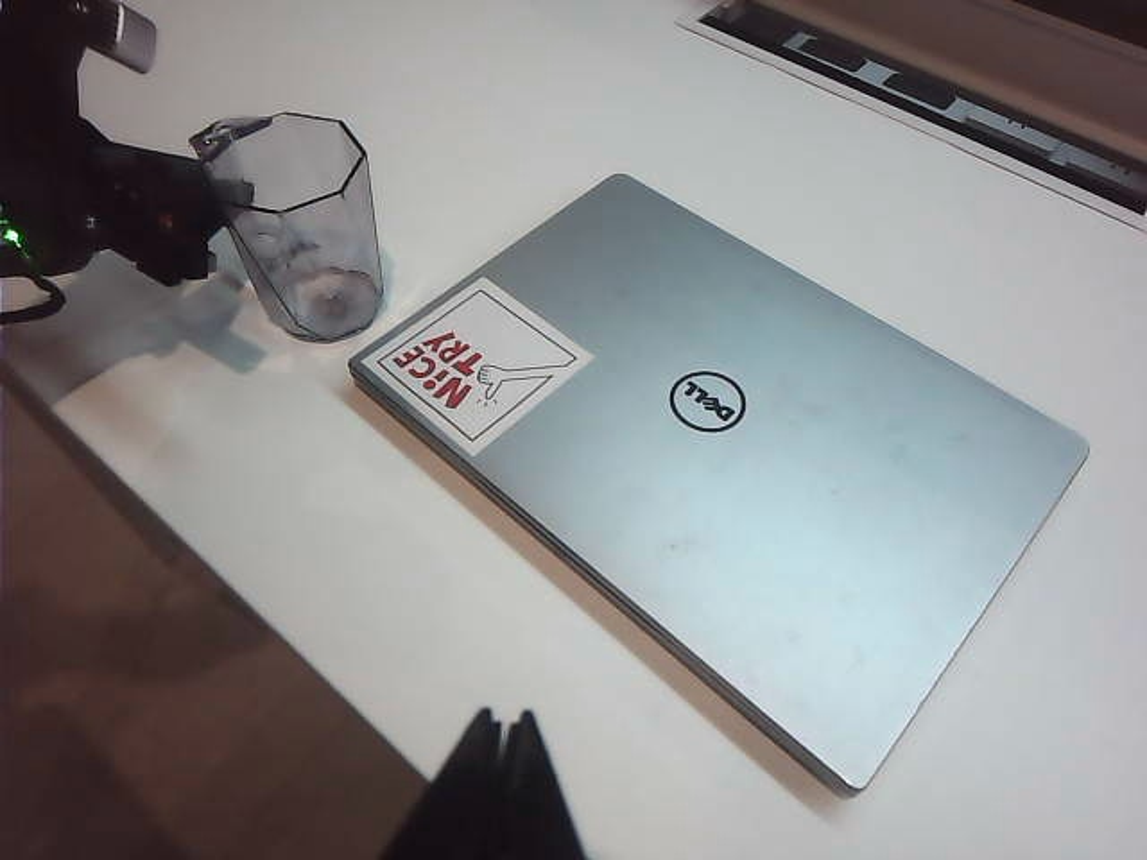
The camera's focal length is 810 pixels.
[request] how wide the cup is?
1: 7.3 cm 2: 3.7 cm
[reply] 1
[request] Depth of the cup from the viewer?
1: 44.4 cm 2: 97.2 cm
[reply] 1
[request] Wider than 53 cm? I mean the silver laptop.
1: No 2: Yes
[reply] 1
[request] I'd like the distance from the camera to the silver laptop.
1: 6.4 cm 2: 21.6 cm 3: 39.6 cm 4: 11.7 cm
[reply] 3
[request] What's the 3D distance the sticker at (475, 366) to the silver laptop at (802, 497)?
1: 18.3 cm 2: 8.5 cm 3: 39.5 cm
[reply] 1
